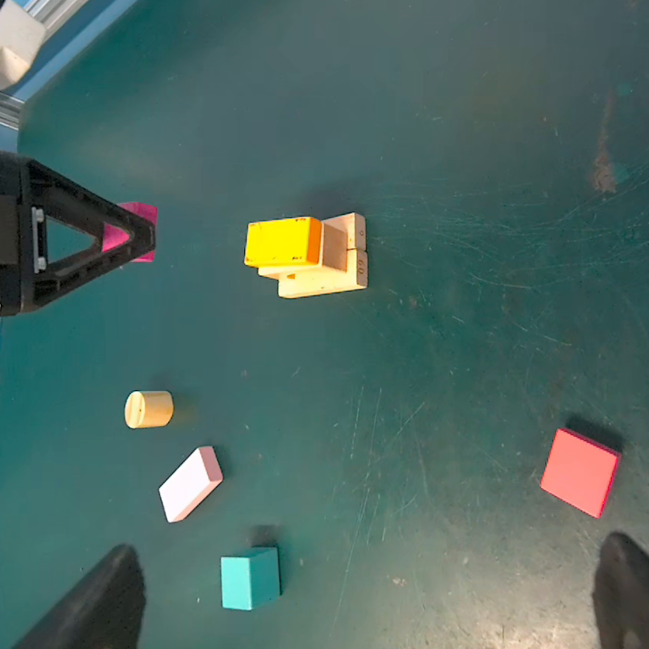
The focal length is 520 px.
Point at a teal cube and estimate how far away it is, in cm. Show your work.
Location: (250, 571)
Edge pixels: (222, 581), (279, 576)
Size in the image = √((279 - 222)² + (581 - 576)²) = 57 px
Actual size ≈ 3.9 cm
Distance from the camera = focal length × actual size / size in the image = 520 × 3.9 / 57 = 35.6 cm
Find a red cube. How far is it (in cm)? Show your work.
Location: (577, 478)
Edge pixels: (566, 501), (594, 441)
Size in the image = √((594 - 566)² + (501 - 441)²) = 66 px
Actual size ≈ 3.2 cm
Distance from the camera = focal length × actual size / size in the image = 520 × 3.2 / 66 = 25.2 cm
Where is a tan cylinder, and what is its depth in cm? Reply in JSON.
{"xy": [147, 405], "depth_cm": 45.9}
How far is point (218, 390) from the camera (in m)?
0.447
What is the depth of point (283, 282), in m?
0.402
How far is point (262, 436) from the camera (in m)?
0.409
